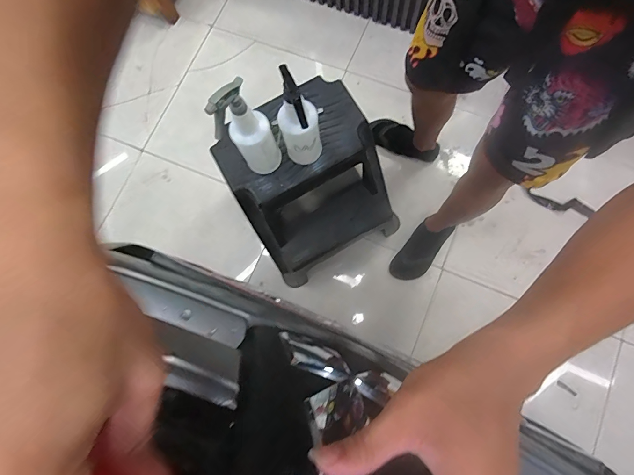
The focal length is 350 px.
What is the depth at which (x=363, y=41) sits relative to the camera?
143.5cm

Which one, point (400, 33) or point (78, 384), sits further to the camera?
point (400, 33)

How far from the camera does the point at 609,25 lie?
40.2 cm

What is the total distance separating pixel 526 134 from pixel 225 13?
1.421 metres

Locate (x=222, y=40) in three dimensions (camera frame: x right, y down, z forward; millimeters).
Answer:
(-383, -808, 1472)

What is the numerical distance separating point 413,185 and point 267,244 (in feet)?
1.891

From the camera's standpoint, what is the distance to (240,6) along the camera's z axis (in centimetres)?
152.2

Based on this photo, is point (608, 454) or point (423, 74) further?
point (608, 454)

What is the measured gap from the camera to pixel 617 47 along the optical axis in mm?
411

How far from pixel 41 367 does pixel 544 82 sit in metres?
0.630

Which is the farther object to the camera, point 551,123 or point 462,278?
point 462,278

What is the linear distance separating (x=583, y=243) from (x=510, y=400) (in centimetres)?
14.6

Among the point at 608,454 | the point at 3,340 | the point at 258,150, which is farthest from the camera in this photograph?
the point at 608,454

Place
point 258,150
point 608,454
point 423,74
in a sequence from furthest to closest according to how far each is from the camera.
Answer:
point 608,454, point 258,150, point 423,74

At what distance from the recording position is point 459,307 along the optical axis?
1.151 m

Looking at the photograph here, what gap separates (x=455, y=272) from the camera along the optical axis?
1.199m

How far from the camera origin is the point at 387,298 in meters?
1.169

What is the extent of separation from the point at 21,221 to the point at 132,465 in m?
0.115

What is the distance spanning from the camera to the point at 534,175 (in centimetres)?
62.0

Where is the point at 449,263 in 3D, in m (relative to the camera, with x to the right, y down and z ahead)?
(0.462, 0.090, 1.208)

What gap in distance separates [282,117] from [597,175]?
1.109 m

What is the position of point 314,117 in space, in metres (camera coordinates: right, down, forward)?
(-0.003, -0.251, 0.743)

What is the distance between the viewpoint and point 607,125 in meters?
0.476
